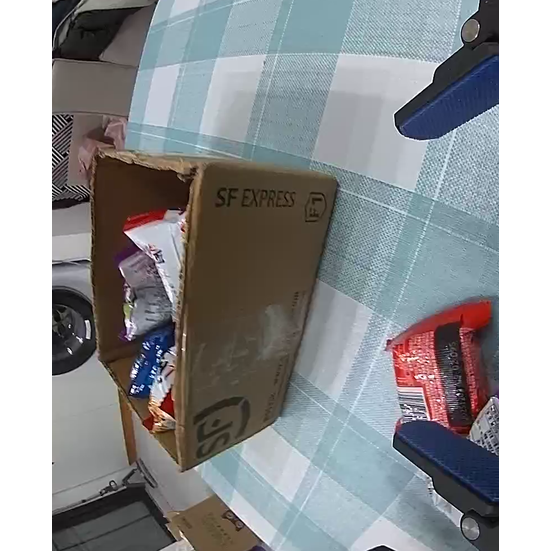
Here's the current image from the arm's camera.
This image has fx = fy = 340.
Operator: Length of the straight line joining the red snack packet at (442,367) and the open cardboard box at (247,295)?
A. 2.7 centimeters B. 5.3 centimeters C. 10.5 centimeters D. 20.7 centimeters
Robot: C
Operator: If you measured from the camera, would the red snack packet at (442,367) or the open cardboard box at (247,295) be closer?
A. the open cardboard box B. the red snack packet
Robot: B
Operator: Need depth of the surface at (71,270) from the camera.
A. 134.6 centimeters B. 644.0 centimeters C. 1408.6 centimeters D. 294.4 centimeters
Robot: A
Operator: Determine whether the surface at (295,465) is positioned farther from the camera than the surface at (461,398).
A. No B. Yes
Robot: B
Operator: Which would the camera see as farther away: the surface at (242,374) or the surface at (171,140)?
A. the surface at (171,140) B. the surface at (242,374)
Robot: A
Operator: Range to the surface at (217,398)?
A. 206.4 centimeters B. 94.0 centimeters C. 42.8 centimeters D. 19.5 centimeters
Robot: D
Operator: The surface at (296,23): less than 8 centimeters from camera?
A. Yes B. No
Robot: B
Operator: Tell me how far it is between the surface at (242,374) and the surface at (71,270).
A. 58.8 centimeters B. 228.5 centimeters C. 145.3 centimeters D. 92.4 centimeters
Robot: C
